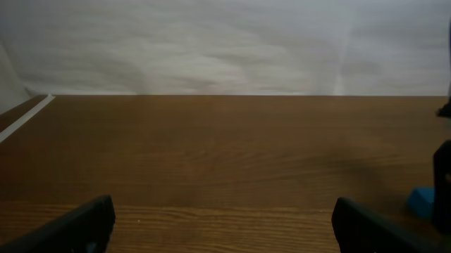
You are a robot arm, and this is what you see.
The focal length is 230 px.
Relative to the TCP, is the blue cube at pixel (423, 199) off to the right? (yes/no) Yes.
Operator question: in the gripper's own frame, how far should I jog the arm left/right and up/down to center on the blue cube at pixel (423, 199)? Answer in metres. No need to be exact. 0.24 m right, then 0.13 m down.
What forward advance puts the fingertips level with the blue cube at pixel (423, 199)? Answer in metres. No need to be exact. 0.16 m.
